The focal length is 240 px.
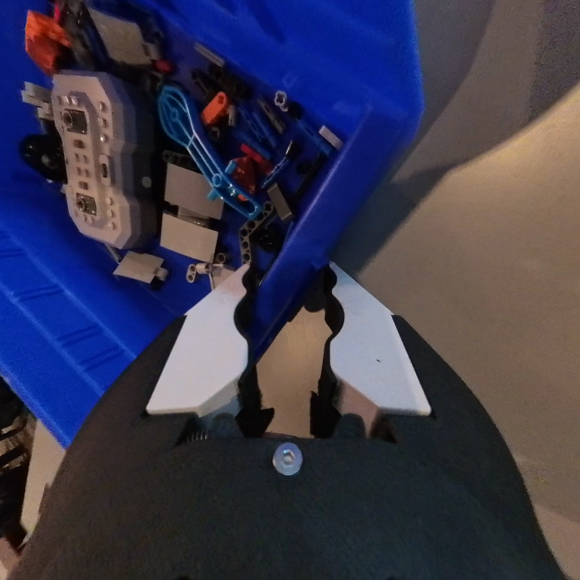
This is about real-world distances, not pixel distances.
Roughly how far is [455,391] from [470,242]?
0.09 m

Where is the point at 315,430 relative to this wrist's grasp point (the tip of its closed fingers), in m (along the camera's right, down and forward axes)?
(0.020, 0.125, 0.040)

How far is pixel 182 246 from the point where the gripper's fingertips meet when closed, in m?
0.09

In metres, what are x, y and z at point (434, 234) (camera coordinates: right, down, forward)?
(0.075, -0.029, 0.127)

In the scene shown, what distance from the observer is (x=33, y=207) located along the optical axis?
0.23 metres

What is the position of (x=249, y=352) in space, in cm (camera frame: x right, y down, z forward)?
(-1.3, 2.0, 7.7)

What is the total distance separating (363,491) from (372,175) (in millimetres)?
99

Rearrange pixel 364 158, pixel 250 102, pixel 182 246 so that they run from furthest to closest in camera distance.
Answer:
pixel 182 246 > pixel 250 102 > pixel 364 158

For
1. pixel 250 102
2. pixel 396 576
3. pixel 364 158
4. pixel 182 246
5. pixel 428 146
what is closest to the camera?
pixel 396 576

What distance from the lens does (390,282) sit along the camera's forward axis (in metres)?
0.14

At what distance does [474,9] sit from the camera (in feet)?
0.33

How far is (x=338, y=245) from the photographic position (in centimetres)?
14.8

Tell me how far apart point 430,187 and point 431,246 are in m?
0.03

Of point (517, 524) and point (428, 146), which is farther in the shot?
point (428, 146)

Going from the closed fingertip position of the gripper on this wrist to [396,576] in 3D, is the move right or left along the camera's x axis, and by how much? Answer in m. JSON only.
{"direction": "right", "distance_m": 0.016}

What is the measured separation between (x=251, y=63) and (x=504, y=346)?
19.9cm

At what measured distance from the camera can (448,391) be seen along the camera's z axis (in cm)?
6.6

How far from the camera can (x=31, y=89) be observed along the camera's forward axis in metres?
0.17

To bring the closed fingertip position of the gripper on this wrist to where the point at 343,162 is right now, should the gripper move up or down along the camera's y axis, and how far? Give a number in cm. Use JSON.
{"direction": "up", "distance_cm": 3.4}

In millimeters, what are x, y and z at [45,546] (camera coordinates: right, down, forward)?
(-42, 44, 42)

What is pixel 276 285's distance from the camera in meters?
0.12

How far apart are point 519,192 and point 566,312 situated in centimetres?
6.1

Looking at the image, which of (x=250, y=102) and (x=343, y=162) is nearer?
(x=343, y=162)

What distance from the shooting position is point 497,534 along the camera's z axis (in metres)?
0.04

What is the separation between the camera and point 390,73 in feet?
0.22
